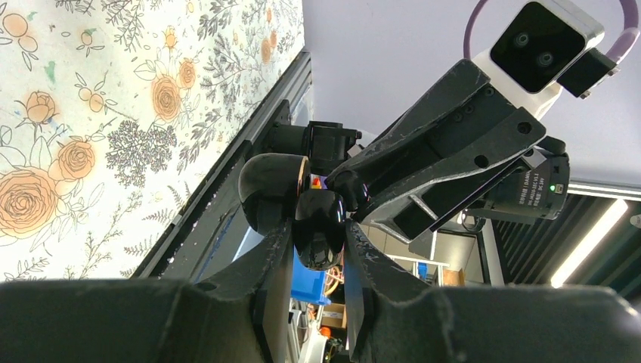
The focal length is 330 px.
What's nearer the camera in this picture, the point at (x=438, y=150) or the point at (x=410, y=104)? The point at (x=438, y=150).
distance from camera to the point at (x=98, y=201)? Approximately 240 millimeters.
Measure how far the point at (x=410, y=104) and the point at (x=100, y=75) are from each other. Approximately 705 millimeters.
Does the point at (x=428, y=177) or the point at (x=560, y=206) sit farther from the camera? The point at (x=560, y=206).
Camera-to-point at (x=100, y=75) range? Approximately 230 millimeters.
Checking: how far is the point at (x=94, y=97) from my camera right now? Approximately 227 millimeters.
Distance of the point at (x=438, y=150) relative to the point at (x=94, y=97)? Approximately 237 millimeters.
